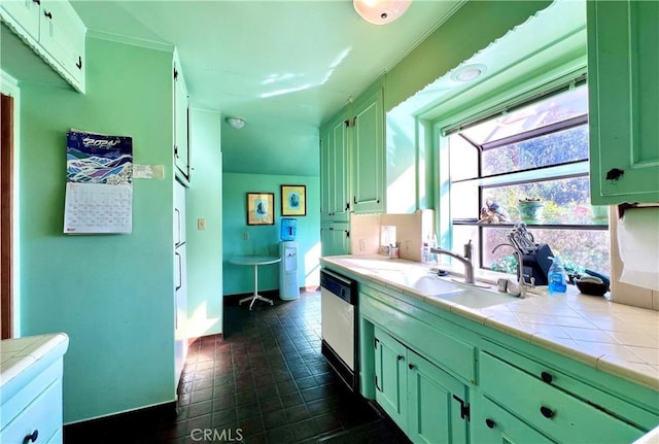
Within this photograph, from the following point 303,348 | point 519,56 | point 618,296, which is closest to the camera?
point 618,296

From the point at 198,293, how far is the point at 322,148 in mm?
2096

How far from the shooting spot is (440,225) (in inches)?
81.5

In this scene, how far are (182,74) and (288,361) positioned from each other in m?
2.52

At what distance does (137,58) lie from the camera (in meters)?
1.62

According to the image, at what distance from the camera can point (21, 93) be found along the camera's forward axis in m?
1.43

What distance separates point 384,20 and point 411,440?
7.09 feet

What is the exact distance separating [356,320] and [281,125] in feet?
7.48

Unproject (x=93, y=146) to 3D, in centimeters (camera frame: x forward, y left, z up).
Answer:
(152, 138, 44)

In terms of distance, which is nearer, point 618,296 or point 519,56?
point 618,296

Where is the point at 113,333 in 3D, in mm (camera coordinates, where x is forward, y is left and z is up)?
(1586, 1320, -680)

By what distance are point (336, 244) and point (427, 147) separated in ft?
4.25

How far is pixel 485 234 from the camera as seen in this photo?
1.84 m

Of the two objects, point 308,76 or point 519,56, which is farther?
point 308,76

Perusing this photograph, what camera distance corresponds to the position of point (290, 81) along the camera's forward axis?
6.78 feet

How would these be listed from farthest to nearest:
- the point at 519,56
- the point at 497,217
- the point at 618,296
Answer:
the point at 497,217 > the point at 519,56 > the point at 618,296

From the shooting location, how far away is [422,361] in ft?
4.16

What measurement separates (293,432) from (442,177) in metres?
2.01

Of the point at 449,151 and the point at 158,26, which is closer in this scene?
the point at 158,26

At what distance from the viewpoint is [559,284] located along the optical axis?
3.98 feet

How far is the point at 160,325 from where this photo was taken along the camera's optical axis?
5.48 ft

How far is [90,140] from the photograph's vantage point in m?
1.51

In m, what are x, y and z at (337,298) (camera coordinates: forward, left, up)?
(2.10, -0.06, -0.62)
